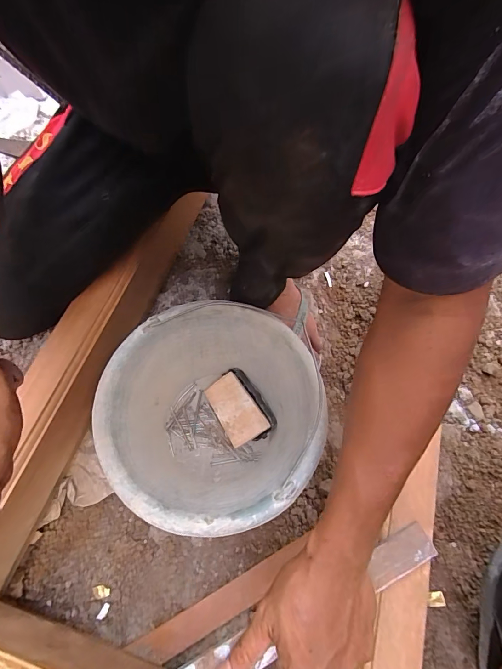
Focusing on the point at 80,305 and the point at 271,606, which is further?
the point at 80,305

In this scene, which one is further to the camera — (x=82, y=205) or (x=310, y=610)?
(x=82, y=205)

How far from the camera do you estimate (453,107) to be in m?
0.16

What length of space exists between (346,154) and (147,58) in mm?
142

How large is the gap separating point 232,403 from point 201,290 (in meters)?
0.23

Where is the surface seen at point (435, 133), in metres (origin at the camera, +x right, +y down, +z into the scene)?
(0.090, -0.099, 0.171)

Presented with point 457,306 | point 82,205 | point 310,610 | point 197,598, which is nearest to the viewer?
point 457,306

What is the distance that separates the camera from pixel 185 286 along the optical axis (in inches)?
25.54

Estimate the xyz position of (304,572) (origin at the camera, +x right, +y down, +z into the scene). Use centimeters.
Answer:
(4.7, 20.9, 30.7)

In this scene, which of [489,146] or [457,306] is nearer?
[489,146]

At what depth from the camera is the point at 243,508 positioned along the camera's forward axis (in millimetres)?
361

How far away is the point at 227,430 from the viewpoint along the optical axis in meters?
0.51

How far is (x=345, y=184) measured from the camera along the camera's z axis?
17.8 cm

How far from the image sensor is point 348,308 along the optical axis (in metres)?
0.64

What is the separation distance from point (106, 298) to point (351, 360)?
1.312ft

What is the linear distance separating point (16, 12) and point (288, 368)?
0.39 meters

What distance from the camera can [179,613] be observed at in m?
0.45

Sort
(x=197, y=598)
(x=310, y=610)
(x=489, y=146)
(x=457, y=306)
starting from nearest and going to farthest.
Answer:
(x=489, y=146) < (x=457, y=306) < (x=310, y=610) < (x=197, y=598)

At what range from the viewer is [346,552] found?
29.8 cm

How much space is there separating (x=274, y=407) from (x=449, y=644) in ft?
1.18

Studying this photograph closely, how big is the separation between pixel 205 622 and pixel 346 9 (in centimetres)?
58.5

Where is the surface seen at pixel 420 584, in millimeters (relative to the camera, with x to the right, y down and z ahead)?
(166, 245, 344)

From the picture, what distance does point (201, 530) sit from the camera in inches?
13.60
